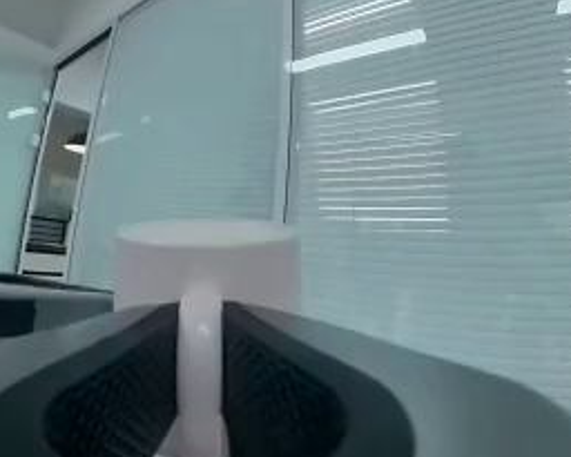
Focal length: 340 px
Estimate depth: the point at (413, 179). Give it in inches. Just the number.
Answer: 31.9
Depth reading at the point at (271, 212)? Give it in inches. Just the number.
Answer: 40.3
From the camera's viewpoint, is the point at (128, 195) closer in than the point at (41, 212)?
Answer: Yes.
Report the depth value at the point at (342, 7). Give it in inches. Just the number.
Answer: 35.1
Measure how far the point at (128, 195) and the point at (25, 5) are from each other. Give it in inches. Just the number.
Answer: 90.6
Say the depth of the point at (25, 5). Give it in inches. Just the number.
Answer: 74.4
